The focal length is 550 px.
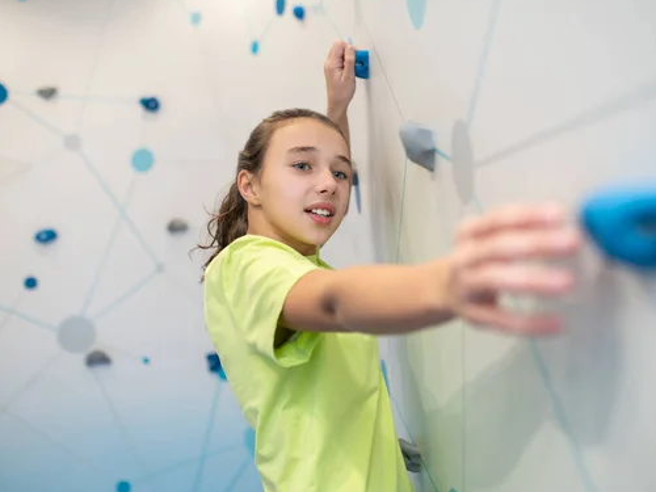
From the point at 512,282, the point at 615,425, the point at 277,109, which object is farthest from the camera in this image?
the point at 277,109

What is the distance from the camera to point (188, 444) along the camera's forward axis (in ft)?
4.61

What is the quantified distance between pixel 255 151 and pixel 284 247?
0.25m

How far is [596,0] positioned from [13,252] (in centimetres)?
137

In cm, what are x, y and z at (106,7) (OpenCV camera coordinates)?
(-52, -56, 130)

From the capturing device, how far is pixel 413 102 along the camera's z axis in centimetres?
68

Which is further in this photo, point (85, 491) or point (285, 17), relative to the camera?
point (85, 491)

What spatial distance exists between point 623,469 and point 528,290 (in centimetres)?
17

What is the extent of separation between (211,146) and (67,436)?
2.65ft

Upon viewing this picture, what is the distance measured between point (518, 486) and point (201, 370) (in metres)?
1.01

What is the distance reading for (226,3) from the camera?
129cm

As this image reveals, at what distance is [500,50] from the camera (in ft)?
1.38

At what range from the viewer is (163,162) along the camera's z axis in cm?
132

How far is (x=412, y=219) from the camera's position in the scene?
0.76 meters

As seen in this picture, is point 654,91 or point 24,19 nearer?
point 654,91

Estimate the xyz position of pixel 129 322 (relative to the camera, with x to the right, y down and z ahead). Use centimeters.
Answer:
(-49, 19, 136)

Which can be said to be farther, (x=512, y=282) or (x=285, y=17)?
(x=285, y=17)

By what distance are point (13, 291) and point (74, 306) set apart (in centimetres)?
15

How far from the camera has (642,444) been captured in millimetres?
318

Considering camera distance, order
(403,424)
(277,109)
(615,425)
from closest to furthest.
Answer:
(615,425) → (403,424) → (277,109)

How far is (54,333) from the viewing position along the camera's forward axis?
1352mm

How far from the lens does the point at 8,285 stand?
4.40ft

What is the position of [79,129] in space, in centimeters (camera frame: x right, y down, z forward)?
(-59, -28, 132)
